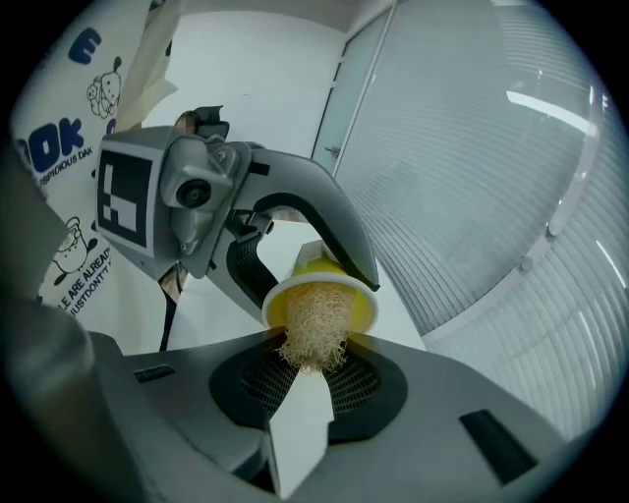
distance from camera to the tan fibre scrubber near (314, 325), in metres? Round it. 0.07
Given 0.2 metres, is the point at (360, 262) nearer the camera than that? yes
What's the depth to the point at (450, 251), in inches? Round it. 13
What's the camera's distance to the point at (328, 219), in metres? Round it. 0.10
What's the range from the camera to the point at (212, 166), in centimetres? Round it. 8
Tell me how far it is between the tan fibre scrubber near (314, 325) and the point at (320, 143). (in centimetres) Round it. 168
